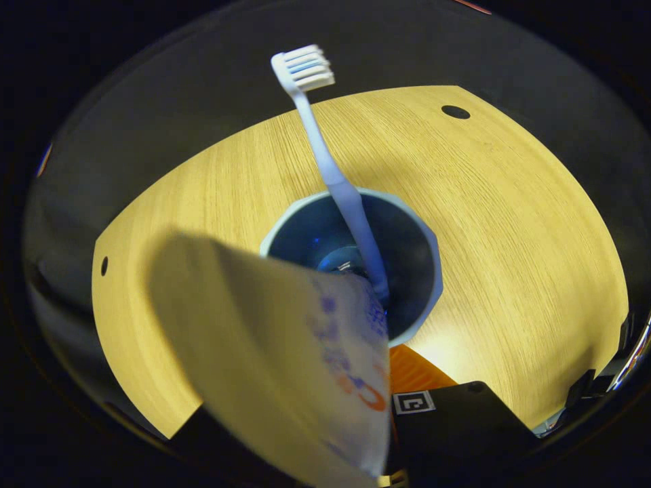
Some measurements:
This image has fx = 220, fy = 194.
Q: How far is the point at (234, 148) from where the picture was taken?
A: 415 mm.
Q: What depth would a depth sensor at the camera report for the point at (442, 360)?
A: 188 mm.
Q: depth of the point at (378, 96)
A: 401 mm.
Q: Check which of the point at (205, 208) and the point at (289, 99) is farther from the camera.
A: The point at (289, 99).
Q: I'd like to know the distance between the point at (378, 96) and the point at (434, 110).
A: 145 mm.
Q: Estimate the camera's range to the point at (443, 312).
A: 210 mm.
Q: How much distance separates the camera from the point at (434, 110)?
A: 344 mm.
